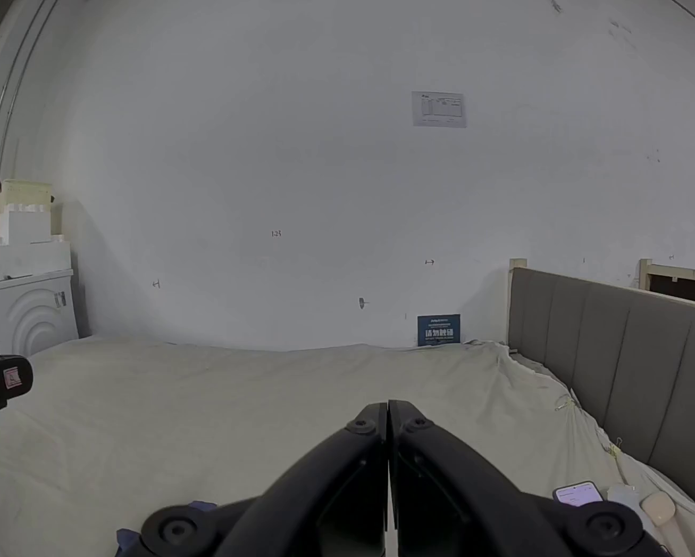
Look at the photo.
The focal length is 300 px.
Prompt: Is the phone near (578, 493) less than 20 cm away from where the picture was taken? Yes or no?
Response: No

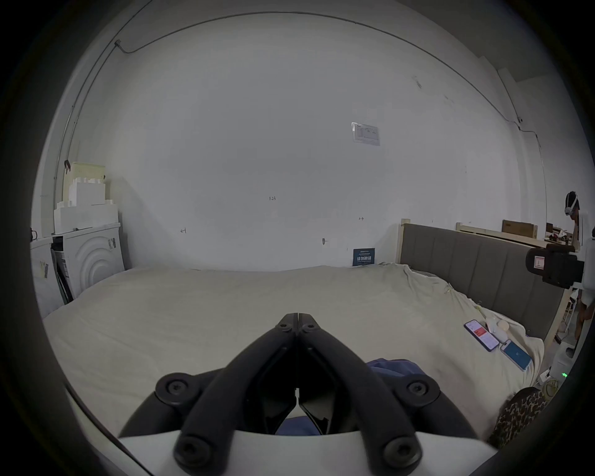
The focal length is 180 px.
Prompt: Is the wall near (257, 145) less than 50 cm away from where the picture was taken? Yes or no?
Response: No

